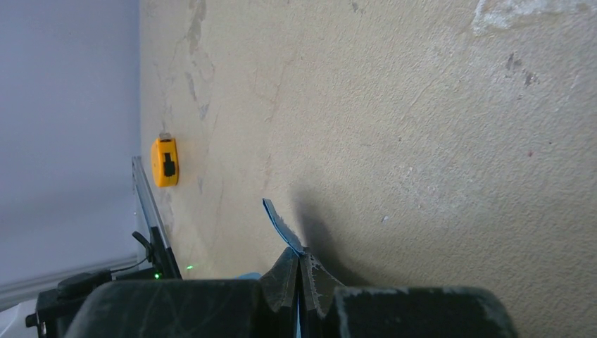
The segment joining the surface at [581, 141] and the surface at [67, 314] has a length of 47.8 cm.
Along the camera's viewing axis, the surface at [69, 260] is 67.4 cm out.
The vector from the surface at [69, 260] to the surface at [433, 40] has a length of 84.3 cm.
Measured from the camera, the farther of the surface at [433, 40] and the surface at [362, 270] is the surface at [362, 270].
The surface at [581, 141] lies at roughly 6.7 cm from the camera.
For the surface at [101, 136] versus the surface at [293, 46], closer to the camera is the surface at [293, 46].
The distance from the camera to the surface at [67, 314] is 35.5 cm.
